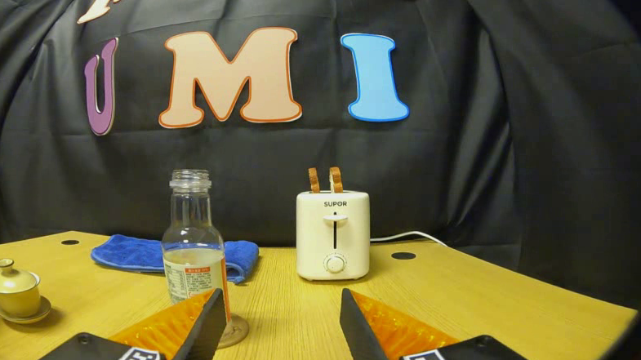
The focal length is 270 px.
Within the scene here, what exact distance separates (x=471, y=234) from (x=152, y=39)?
46.32 inches

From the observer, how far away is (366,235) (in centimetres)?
40.5

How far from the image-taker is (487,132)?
2.035ft

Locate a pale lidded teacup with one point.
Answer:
(13, 291)

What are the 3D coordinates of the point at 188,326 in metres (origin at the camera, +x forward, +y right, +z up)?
(0.089, -0.057, -0.076)

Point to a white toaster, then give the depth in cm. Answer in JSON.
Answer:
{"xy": [333, 233], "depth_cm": 39.5}

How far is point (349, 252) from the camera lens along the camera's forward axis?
39.6 cm

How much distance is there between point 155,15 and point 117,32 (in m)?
0.162

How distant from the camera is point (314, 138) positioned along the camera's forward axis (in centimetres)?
62.4

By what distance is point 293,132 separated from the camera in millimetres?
620

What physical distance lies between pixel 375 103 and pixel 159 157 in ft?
1.926

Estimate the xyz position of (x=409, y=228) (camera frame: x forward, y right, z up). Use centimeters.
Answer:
(65.4, 23.8, -14.5)

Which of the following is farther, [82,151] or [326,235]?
[82,151]

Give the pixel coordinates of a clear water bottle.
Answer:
(193, 246)

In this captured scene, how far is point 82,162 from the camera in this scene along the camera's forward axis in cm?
56.3

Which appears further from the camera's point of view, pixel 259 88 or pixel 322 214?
pixel 259 88

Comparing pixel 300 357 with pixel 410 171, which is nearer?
pixel 300 357

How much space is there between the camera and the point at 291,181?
626 mm

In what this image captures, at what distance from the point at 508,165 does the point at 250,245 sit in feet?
2.427

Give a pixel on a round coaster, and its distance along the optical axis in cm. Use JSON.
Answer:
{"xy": [238, 332], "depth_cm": 22.1}

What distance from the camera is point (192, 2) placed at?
1.954ft
